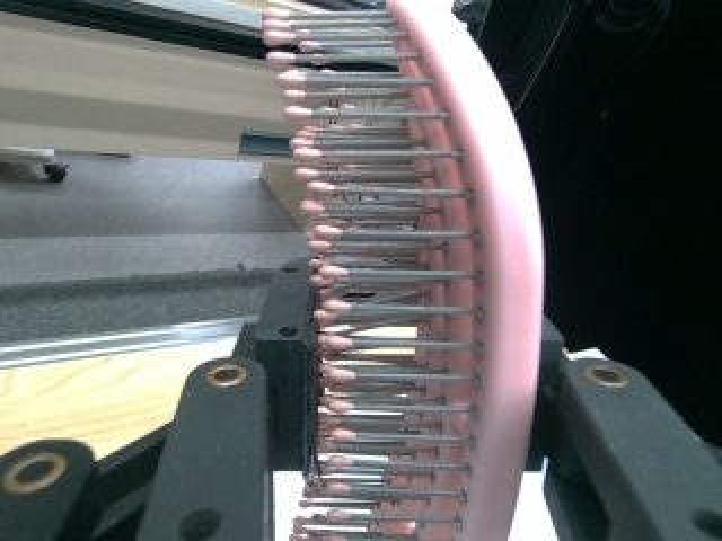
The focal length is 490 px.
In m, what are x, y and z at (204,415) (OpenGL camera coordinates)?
(-0.021, -0.020, -0.066)

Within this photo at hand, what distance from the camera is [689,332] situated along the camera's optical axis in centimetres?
113.8

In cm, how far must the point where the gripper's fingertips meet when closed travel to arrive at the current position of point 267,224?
167.4

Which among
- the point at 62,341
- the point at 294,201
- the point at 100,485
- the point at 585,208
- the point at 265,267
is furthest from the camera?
the point at 294,201

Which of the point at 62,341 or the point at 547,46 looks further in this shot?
the point at 547,46

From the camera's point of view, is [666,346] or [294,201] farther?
[294,201]

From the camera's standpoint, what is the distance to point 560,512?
0.248 ft

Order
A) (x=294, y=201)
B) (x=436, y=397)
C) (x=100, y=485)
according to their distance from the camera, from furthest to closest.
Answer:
(x=294, y=201) > (x=436, y=397) > (x=100, y=485)

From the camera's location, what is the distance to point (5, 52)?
94.5 cm

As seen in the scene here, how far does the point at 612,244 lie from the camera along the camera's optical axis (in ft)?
4.21

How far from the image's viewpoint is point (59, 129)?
1.08 metres

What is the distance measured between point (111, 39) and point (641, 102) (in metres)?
1.23

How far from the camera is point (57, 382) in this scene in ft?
0.97

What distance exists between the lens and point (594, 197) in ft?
4.30

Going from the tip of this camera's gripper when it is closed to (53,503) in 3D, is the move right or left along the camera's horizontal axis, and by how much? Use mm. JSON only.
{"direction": "left", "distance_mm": 38}

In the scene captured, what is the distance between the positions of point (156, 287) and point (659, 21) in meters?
1.39

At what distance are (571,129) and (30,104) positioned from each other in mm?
1323

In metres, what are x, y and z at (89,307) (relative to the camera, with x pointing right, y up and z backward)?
(-0.676, -0.093, -1.177)

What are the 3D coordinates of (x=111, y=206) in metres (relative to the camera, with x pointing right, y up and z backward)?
(-0.808, 0.208, -1.538)

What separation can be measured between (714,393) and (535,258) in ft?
4.24

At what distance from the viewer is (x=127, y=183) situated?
65.77 inches

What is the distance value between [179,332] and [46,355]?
291 millimetres

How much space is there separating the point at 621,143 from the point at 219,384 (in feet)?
4.57

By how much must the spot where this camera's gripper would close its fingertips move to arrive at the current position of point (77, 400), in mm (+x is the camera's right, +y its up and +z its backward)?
(-177, -72, -175)

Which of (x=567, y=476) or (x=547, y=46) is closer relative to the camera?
(x=567, y=476)

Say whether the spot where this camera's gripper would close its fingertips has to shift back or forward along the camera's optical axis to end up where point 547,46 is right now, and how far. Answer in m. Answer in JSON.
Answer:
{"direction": "forward", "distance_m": 1.061}

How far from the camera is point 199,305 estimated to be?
1.31 m
